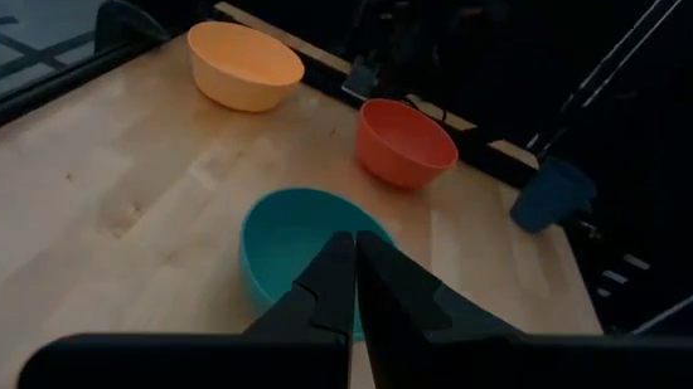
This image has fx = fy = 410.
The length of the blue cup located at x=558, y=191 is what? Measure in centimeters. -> 12.4 centimeters
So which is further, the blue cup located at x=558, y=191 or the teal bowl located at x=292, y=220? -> The blue cup
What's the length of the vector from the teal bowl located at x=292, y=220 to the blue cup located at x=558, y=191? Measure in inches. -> 16.5 inches
